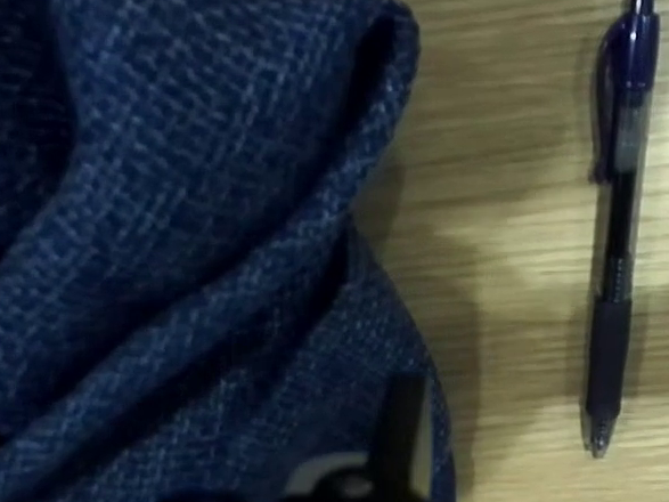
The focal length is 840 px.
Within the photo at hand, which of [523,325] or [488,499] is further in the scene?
[488,499]

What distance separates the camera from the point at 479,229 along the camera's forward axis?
0.765 ft

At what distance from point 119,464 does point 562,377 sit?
0.126 metres

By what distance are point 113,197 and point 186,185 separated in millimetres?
12

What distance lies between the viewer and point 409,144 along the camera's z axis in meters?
0.228

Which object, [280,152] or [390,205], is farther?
[390,205]

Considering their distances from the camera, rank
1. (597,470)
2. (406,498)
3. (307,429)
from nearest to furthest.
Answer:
(406,498)
(307,429)
(597,470)

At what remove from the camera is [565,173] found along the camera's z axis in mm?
224

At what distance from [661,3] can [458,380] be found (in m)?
0.121

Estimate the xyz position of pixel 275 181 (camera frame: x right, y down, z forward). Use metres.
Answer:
(-0.010, -0.013, 0.164)

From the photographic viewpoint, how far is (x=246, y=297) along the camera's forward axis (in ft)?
0.554

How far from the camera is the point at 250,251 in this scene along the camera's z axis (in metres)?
0.170

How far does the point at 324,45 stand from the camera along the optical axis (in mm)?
158

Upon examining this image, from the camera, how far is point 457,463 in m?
0.261

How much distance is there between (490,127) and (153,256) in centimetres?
10.3

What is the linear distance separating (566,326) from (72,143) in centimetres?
14.2

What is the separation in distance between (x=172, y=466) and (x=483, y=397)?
97 mm

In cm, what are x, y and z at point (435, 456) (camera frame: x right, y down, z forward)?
(2.8, 5.8, 23.0)

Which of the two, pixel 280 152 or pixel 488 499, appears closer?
pixel 280 152

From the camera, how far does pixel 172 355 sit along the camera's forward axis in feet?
0.555

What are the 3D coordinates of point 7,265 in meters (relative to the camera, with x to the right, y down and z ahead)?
(-0.058, 0.003, 0.166)

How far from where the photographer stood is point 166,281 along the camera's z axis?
0.545ft

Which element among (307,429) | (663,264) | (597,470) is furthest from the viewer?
(597,470)
